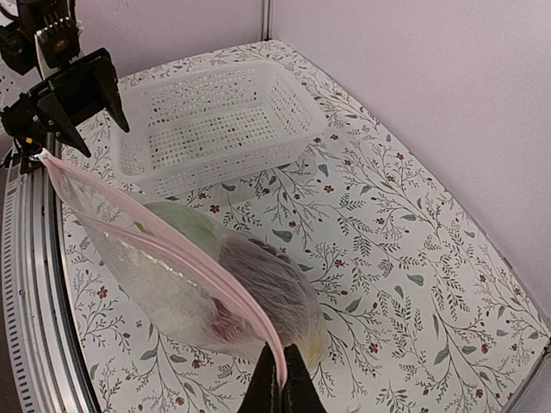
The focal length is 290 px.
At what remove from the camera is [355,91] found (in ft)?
2.263

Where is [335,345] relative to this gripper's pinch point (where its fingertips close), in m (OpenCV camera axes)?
(0.078, 0.138, 0.267)

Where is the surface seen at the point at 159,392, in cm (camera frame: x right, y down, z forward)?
(-15.2, 24.5, 30.6)

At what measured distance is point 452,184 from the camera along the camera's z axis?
53.2 cm

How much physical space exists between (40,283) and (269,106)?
1.884ft

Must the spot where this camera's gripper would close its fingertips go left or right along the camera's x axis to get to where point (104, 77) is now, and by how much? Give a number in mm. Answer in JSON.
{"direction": "left", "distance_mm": 174}

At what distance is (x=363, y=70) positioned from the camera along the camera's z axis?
631 millimetres

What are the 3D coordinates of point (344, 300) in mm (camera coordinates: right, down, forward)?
(98, 138, 398)

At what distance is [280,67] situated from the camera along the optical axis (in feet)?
1.849

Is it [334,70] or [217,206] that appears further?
[334,70]

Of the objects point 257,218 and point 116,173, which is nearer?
point 116,173

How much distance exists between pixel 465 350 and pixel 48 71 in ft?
2.186

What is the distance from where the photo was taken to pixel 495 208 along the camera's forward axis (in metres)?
0.453

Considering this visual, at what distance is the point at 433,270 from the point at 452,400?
0.214 m

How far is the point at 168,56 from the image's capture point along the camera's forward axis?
0.805m

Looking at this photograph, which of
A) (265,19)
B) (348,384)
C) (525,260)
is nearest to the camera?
(348,384)

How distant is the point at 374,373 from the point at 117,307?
375 millimetres

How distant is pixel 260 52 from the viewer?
0.812 meters

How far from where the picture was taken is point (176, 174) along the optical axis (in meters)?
0.400

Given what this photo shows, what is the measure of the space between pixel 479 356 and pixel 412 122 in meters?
0.475

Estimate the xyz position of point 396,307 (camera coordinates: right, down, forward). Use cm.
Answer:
(17.8, 15.3, 39.3)

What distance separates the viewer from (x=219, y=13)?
781 mm

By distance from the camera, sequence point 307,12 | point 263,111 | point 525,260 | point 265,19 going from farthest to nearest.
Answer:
point 265,19
point 307,12
point 263,111
point 525,260

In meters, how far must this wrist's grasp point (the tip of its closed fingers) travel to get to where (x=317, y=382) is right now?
0.300

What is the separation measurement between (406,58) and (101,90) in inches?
21.51

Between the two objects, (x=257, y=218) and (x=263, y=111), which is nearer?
(x=257, y=218)

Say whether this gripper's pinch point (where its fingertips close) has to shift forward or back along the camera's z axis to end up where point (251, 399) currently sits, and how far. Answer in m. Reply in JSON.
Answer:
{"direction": "back", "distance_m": 0.032}
